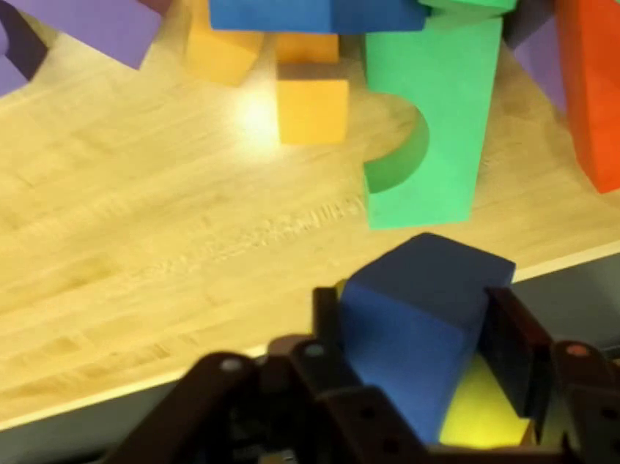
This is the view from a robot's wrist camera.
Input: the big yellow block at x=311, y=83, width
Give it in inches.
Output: ~1.4 inches
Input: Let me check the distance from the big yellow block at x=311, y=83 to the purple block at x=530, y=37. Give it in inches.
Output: ~5.0 inches
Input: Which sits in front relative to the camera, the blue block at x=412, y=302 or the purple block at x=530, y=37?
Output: the blue block
